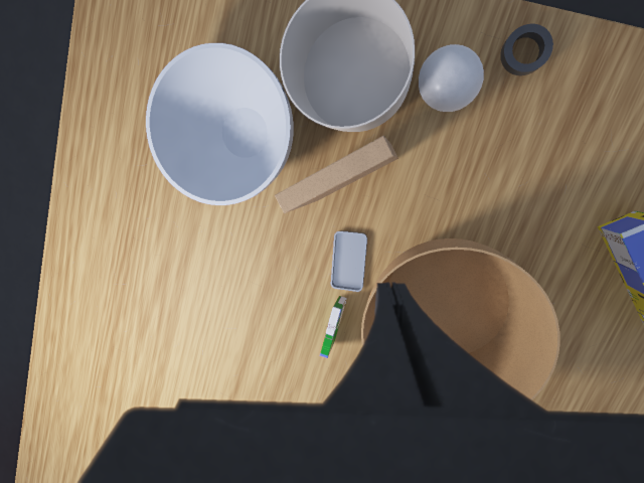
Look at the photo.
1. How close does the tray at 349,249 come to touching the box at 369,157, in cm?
4.8cm.
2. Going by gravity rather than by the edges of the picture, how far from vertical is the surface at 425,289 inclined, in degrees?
90°.
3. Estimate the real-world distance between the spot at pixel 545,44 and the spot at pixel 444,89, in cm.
12.4cm.
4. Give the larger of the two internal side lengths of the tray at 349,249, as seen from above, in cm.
7.5cm.
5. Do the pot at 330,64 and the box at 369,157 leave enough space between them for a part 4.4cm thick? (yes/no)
No.
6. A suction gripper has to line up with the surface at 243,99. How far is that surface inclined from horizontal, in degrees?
38°.
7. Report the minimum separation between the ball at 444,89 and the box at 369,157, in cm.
5.8cm.
